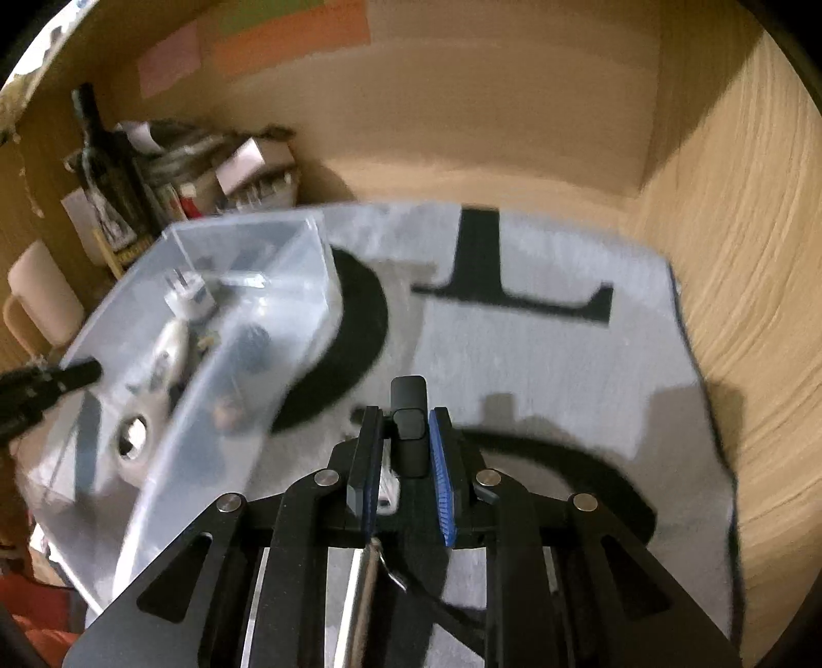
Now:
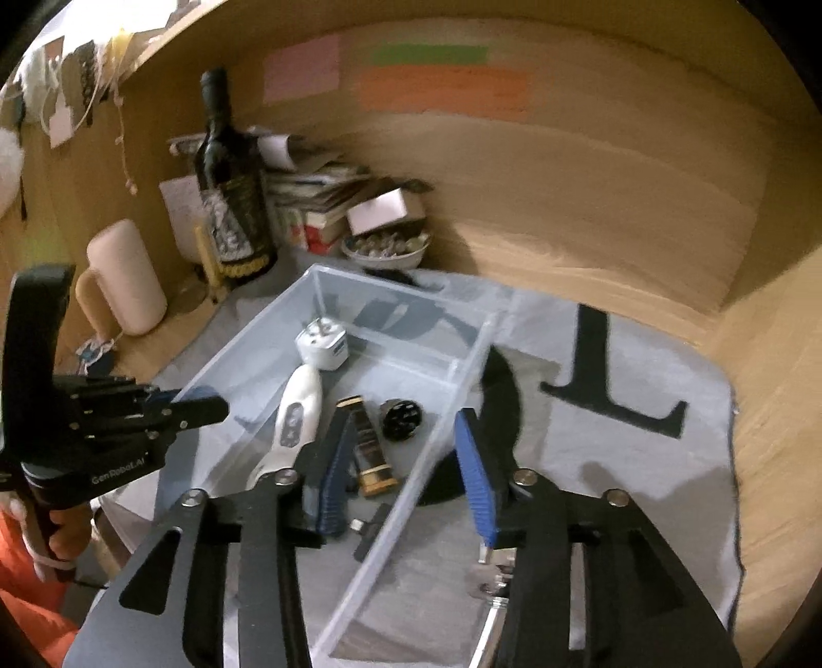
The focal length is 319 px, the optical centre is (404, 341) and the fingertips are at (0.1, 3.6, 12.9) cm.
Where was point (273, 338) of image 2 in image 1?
[143, 302]
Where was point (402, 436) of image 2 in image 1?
[259, 364]
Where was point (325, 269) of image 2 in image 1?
[181, 226]
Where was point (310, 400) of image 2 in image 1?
[174, 347]
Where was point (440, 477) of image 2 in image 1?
[294, 399]
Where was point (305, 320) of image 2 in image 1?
[171, 278]
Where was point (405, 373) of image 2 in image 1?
[263, 305]
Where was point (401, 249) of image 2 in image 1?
[266, 194]
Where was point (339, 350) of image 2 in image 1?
[201, 298]
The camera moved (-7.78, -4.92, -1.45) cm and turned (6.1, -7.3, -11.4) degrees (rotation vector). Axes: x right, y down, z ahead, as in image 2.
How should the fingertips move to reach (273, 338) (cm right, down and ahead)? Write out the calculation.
Same point in image 1: (143, 302)
Lens distortion: too large to triangulate
Depth: about 24.3 cm
Right of the camera: about -10.6 cm
Down from the camera: about -0.2 cm
Offset = (right, down, depth) - fingertips = (-10.6, -0.2, 24.3) - (0.1, 3.6, 12.9) = (-10.7, -3.8, 11.4) cm
Would the fingertips close on that exact spot? no
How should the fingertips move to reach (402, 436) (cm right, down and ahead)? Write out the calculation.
Same point in image 1: (259, 364)
Lens distortion: too large to triangulate
Depth: about 22.3 cm
Right of the camera: about -0.2 cm
Down from the camera: about 6.9 cm
Offset = (right, down, depth) - fingertips = (-0.2, 6.9, 22.3) - (0.1, 3.6, 12.9) = (-0.3, 3.3, 9.4) cm
Would the fingertips close on that exact spot? no
